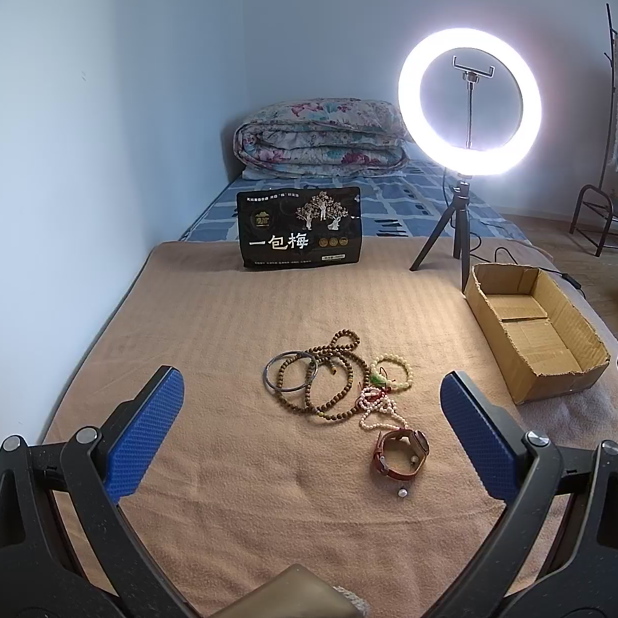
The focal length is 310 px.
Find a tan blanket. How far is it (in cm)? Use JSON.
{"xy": [218, 328], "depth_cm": 46.8}
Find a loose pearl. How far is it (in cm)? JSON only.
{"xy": [402, 493], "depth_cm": 24.6}
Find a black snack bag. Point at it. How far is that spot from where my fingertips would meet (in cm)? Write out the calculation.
Where the fingertips would meet: at (309, 363), depth ≈ 13.1 cm
Black snack bag: at (300, 230), depth ≈ 58.1 cm
Forward = object depth − fingertip depth = 58.1 − 13.1 = 45.0 cm
Right of the fingertips ≈ -1.6 cm
Down from the fingertips ≈ -13.4 cm
Straight-line distance = √(forward² + right² + down²) = √(45.0² + (-1.6)² + (-13.4)²) = 47.0 cm
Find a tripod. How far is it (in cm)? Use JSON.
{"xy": [468, 112], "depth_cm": 40.8}
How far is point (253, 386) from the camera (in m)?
0.38
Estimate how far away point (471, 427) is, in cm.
8.1
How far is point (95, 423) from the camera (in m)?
0.30
